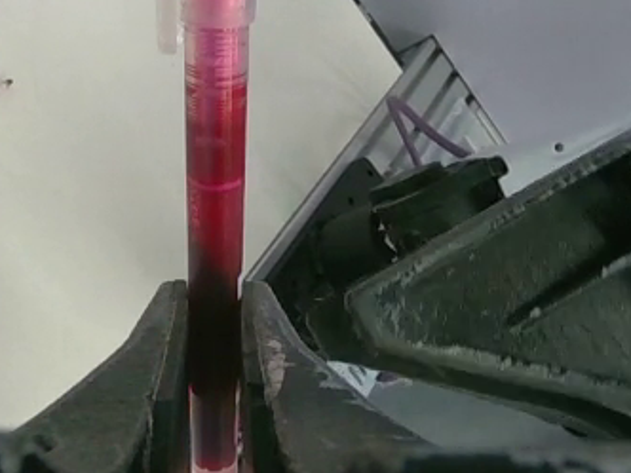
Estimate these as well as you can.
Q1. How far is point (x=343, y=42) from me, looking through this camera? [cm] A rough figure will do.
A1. Around 65 centimeters.

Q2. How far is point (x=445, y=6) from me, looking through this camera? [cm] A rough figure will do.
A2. Around 74 centimeters.

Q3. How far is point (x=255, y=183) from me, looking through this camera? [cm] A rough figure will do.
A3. Around 53 centimeters.

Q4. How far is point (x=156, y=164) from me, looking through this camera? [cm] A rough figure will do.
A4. Around 47 centimeters.

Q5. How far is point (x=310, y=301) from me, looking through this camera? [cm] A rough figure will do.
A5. Around 52 centimeters.

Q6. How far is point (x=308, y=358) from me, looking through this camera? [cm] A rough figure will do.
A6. Around 10 centimeters.

